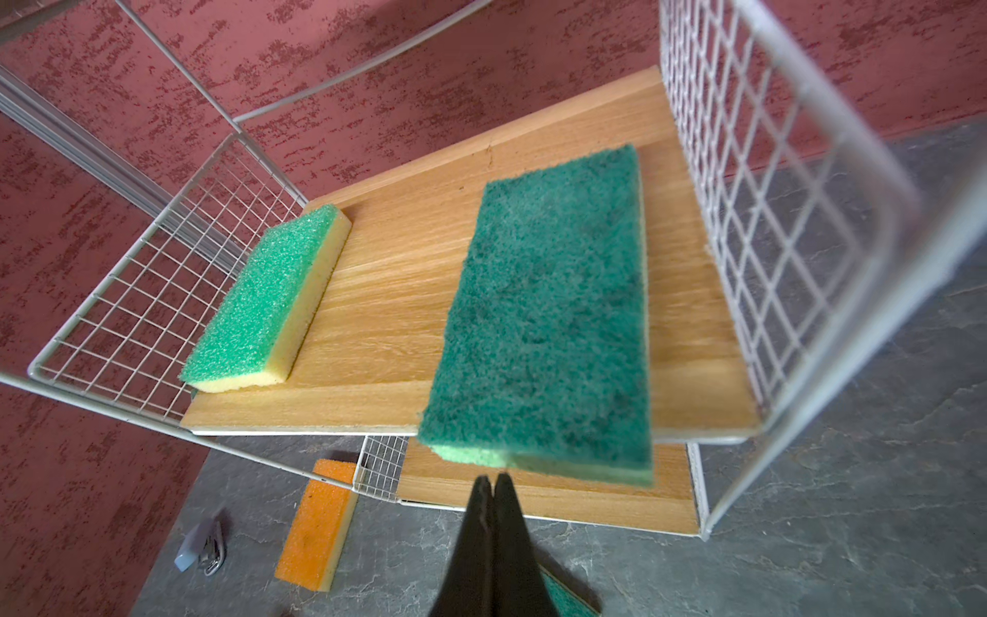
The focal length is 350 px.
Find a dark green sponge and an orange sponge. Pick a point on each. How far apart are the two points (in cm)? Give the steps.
Dark green sponge: pixel (540, 399), depth ≈ 9.7 cm
Orange sponge: pixel (316, 536), depth ≈ 38.8 cm
Offset in the image plane ≈ 30.3 cm
Depth offset = 38.8 − 9.7 = 29.1 cm
Straight-line distance = √(offset in the image plane² + depth offset²) = √(30.3² + 29.1²) = 42.0 cm
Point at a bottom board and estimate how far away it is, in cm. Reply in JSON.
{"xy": [659, 508], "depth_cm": 28.3}
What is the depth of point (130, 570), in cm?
51.6
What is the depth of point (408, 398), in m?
0.147
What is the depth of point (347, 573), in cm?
37.3
